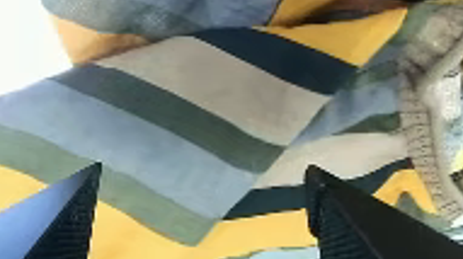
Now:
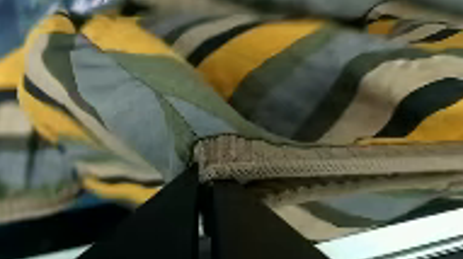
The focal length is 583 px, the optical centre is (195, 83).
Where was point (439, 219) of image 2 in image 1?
out of view
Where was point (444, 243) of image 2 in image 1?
out of view
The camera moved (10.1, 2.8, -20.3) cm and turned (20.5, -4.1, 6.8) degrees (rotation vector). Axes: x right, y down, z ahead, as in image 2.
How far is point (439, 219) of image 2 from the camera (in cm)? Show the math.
In image 1: out of view, so can't triangulate
Depth: about 54.0 cm
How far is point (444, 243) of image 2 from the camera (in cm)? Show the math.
In image 1: out of view, so can't triangulate
Depth: about 54.0 cm
